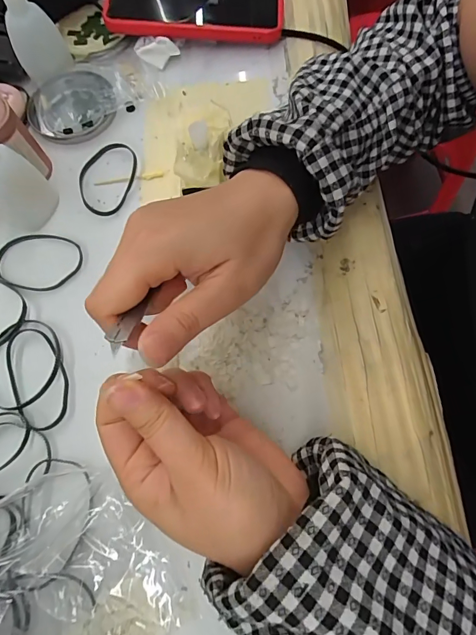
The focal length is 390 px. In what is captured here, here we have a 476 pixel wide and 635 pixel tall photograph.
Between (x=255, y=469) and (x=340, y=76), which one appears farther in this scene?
(x=340, y=76)

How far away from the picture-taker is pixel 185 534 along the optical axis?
0.184 metres

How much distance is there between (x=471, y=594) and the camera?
0.183m

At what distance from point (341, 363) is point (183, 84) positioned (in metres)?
0.297

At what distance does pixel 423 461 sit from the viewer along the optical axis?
0.803 ft

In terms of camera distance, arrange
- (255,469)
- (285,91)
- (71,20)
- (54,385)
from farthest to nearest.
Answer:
(71,20) → (285,91) → (54,385) → (255,469)

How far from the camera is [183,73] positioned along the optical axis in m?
0.367

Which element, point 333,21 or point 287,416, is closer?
point 287,416

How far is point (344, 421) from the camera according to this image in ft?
0.846

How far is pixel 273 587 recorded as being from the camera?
0.527 feet

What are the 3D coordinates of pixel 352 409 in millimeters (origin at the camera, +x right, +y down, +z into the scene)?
(75, 59, 257)

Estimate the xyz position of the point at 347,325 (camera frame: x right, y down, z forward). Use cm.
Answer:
(7.8, 0.6, 27.8)

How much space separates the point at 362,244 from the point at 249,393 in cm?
14.2

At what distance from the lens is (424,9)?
0.857 ft

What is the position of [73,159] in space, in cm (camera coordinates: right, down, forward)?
(-14.4, -13.9, 34.1)

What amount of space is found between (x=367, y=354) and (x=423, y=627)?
144 mm

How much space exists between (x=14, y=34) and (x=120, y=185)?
163mm

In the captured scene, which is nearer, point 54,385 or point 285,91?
point 54,385

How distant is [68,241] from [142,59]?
0.650ft

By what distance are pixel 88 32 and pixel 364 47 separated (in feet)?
0.958

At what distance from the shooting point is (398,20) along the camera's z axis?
0.270m

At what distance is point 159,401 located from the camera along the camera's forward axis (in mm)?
188

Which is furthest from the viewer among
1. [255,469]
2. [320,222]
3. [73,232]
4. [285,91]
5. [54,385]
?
[285,91]
